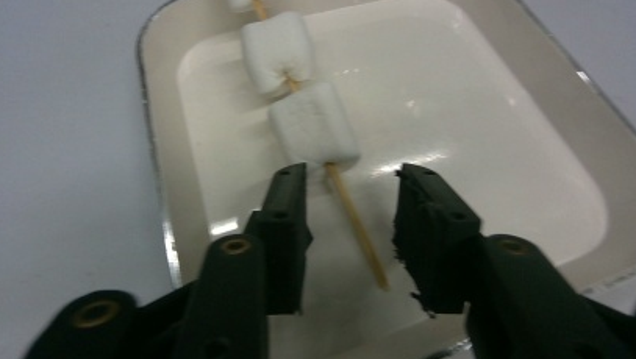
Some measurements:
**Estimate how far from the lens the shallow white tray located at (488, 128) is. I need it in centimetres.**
13.1 cm.

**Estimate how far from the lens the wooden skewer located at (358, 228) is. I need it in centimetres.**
10.9 cm.

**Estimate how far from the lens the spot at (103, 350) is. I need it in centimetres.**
4.6 cm.

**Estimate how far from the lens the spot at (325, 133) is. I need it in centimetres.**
11.1 cm.

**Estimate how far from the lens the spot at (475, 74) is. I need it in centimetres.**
14.3 cm.

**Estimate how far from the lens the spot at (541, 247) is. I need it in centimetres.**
11.1 cm.

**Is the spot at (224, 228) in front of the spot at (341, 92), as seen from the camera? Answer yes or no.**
Yes.

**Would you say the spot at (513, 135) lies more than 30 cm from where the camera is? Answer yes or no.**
No.

